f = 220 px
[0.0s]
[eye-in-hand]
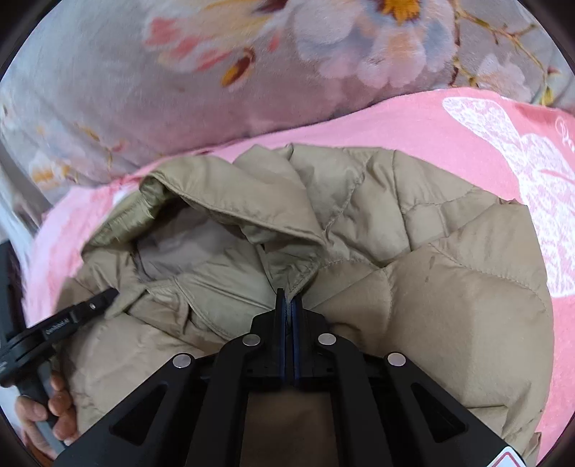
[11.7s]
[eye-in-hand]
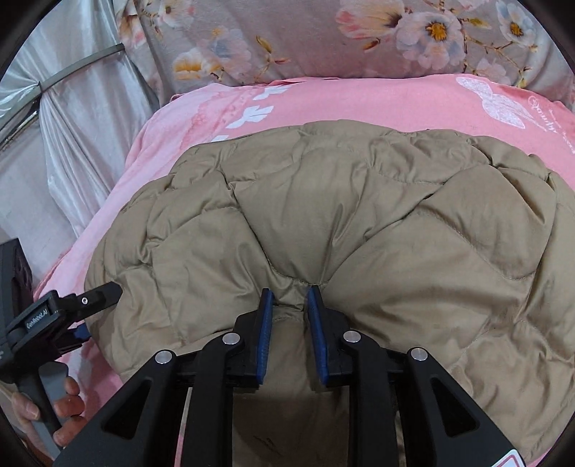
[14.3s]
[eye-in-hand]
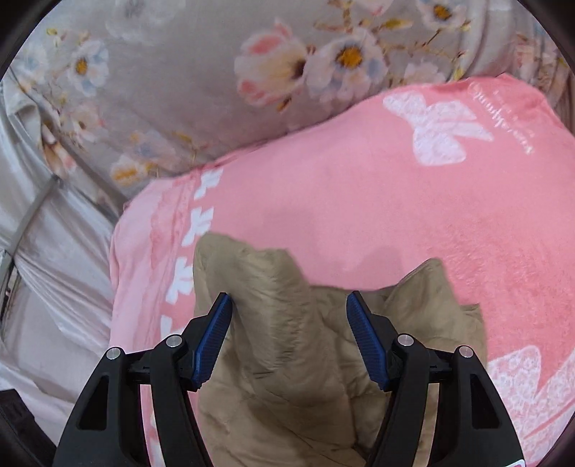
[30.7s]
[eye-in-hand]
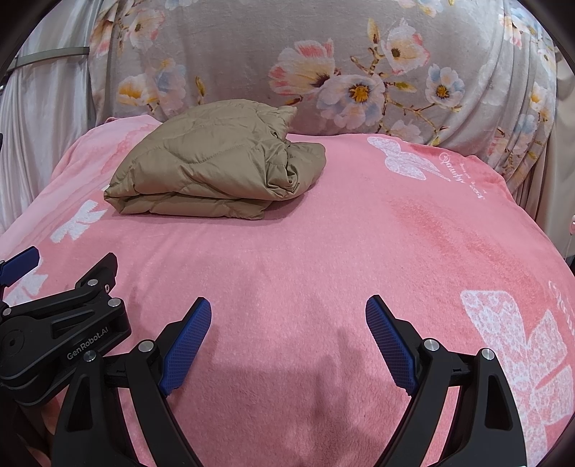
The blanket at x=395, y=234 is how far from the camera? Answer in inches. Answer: 9.8 inches, roughly.
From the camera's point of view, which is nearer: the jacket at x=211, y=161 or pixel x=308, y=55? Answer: Looks like the jacket at x=211, y=161.
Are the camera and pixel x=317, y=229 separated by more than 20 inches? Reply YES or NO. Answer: NO.
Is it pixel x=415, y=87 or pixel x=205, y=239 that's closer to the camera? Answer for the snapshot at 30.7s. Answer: Pixel x=205, y=239.
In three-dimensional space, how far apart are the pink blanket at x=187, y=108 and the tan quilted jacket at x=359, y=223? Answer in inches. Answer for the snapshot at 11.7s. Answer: Close to 24.7 inches.
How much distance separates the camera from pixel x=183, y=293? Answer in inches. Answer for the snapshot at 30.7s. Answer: I'd say 6.6 inches.
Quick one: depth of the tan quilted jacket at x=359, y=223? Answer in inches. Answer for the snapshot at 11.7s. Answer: The camera is 4.2 inches from the tan quilted jacket at x=359, y=223.
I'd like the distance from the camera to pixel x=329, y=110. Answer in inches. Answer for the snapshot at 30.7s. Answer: Estimated at 22.4 inches.
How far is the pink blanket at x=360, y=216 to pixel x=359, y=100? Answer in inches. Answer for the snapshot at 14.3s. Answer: I get 14.5 inches.
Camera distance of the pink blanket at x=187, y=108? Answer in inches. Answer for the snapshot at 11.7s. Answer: Looks like 19.7 inches.
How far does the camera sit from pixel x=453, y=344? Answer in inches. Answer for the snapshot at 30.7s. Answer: That's 5.2 inches.
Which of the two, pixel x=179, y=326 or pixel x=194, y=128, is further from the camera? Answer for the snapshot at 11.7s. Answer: Pixel x=194, y=128 sits farther back.
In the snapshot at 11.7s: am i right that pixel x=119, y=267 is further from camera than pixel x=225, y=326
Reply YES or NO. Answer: YES.
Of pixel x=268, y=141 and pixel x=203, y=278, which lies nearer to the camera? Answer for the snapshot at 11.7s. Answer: Closer: pixel x=203, y=278
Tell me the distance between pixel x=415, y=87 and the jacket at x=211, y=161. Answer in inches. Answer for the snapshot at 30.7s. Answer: They're about 26.3 inches apart.
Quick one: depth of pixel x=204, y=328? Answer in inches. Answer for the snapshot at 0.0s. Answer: I'd estimate 5.0 inches.
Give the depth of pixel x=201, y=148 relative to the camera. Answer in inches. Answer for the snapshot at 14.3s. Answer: I'd say 22.9 inches.
